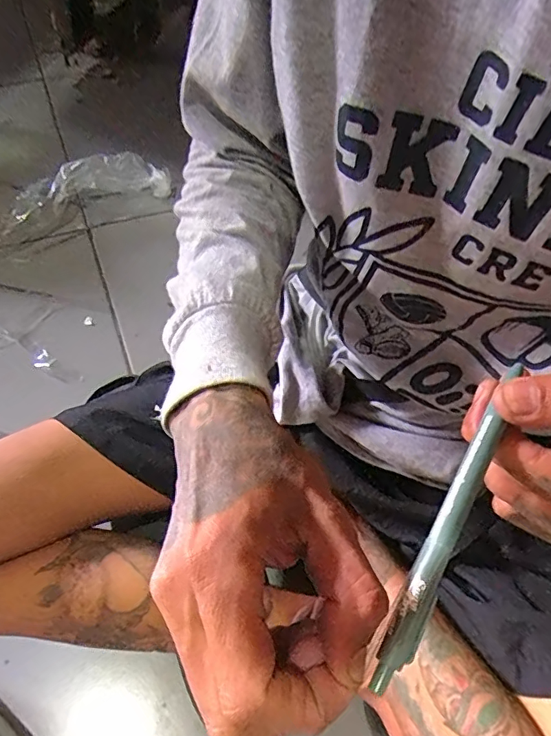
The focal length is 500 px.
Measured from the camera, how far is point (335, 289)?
0.38m

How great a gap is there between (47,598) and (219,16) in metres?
0.41

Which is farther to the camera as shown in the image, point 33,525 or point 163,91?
point 163,91

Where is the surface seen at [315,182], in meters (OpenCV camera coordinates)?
(0.021, -0.100, 0.282)

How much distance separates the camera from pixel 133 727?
429 mm

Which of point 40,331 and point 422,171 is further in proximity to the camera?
point 40,331

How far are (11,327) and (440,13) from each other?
58.3cm

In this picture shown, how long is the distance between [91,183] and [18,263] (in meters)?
0.16

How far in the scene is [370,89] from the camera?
230 mm

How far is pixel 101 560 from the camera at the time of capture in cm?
39.7

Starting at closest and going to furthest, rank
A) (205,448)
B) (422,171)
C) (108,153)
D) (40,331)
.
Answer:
1. (205,448)
2. (422,171)
3. (40,331)
4. (108,153)

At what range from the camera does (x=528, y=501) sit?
0.23 meters

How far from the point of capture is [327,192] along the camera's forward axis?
0.930 ft

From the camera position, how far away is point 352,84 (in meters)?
0.23

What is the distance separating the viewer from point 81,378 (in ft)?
2.06

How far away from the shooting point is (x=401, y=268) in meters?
0.29

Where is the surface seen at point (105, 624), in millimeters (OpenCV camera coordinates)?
(-139, 208, 388)

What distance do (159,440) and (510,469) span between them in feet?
1.03

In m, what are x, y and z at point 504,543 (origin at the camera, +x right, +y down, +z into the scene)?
(0.182, 0.141, 0.404)

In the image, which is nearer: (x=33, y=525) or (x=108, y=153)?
(x=33, y=525)

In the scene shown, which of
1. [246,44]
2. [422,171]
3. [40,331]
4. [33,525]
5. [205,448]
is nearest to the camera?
[205,448]

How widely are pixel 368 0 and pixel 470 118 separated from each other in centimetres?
6.1

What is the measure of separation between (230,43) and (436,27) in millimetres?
119
